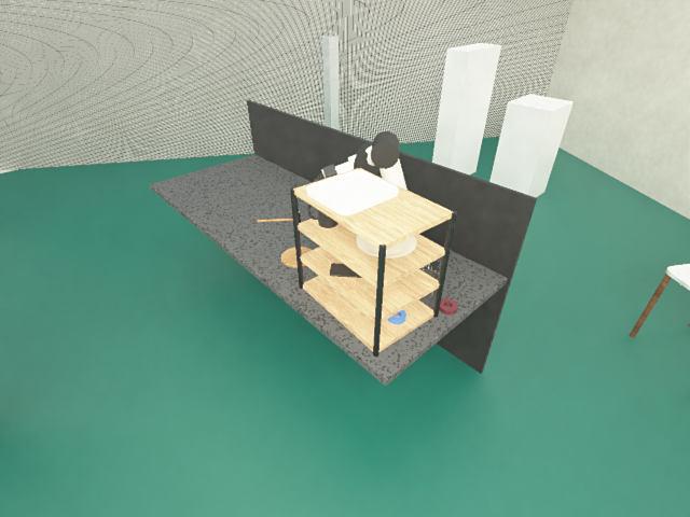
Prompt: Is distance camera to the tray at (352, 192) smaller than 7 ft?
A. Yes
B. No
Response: A

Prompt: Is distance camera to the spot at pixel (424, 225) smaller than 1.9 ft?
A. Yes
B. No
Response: B

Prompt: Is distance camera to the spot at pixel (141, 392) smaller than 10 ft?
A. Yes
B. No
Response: A

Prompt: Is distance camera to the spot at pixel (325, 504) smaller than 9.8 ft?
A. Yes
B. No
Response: A

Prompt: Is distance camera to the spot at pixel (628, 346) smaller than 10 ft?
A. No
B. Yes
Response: B

